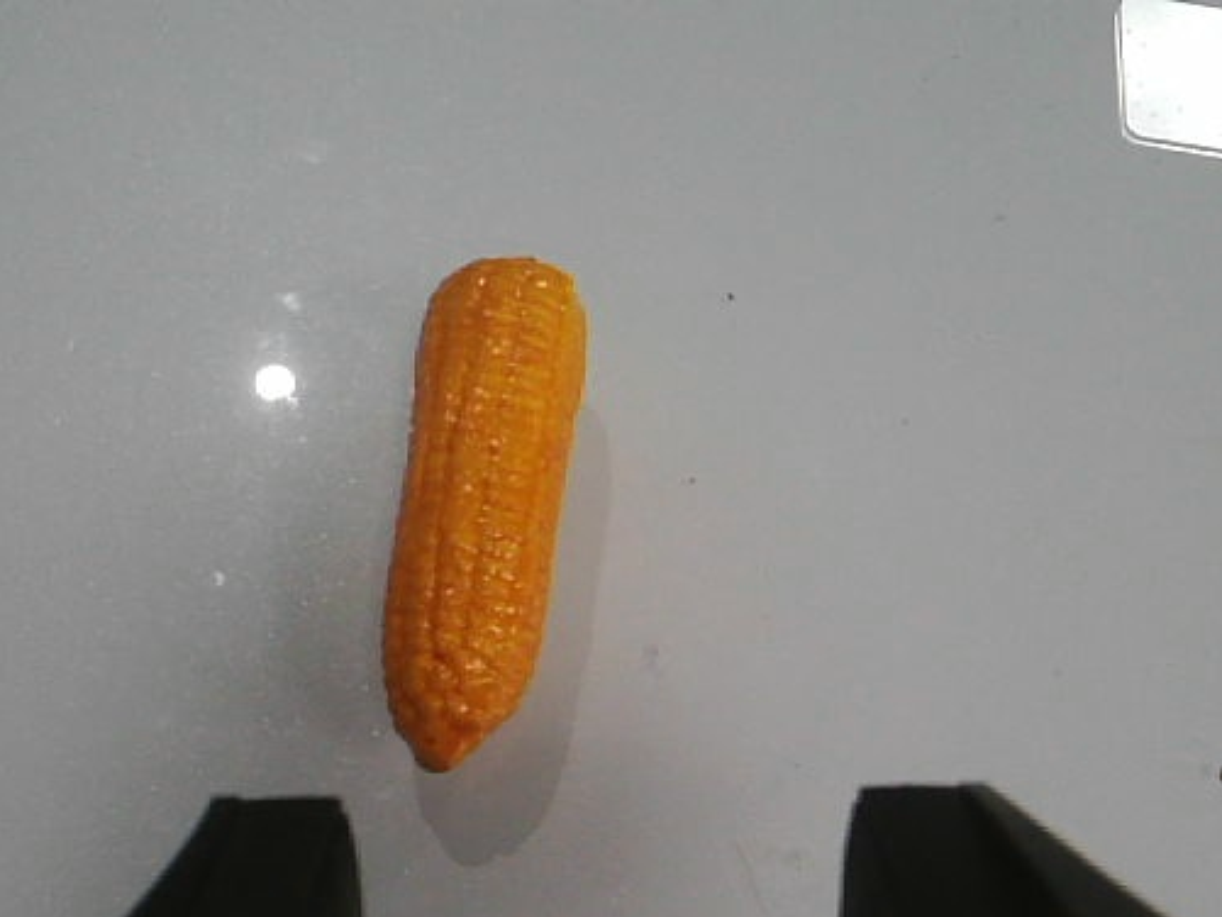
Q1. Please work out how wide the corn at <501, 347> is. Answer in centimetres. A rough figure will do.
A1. About 4 cm, judging by the image.

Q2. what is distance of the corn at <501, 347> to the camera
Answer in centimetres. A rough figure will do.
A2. The depth is 30 cm.

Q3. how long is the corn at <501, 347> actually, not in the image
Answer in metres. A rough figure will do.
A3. Approximately 0.13 m.

